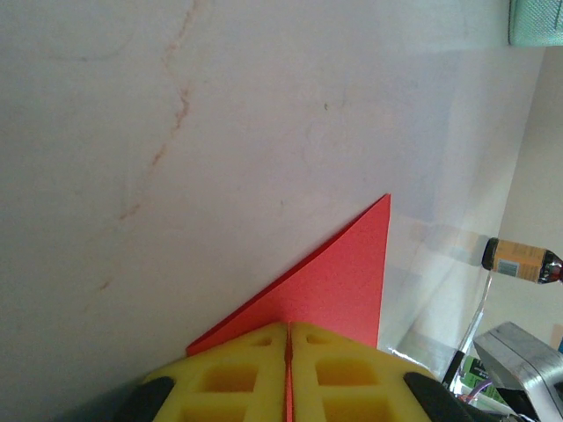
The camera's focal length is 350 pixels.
In terms of distance from the camera, by what margin does the paper at column 342, row 281 exceed the spot at column 120, row 351?
a. 113 millimetres b. 207 millimetres c. 378 millimetres d. 62 millimetres
d
In terms of distance from the camera, by what margin does the spot at column 399, row 213 exceed the spot at column 284, row 315?
a. 150 millimetres b. 56 millimetres c. 92 millimetres
b
In terms of distance from the camera, by what margin does the spot at column 371, row 194 exceed the spot at column 171, row 352?
a. 22 millimetres b. 35 millimetres c. 56 millimetres
c
Depth estimate for the spot at column 174, row 264, please.
a. 64 millimetres b. 285 millimetres c. 604 millimetres d. 135 millimetres
a
Give the depth of the spot at column 106, row 341 relative to the camera.
a. 107 millimetres b. 57 millimetres
b
Estimate the distance that separates the paper at column 342, row 281 and the spot at column 171, row 352.
a. 45 millimetres b. 68 millimetres
b
How far apart, point to point, are the spot at column 399, row 213 and the spot at column 284, row 315?
a. 81 millimetres b. 39 millimetres c. 9 millimetres d. 19 millimetres
a
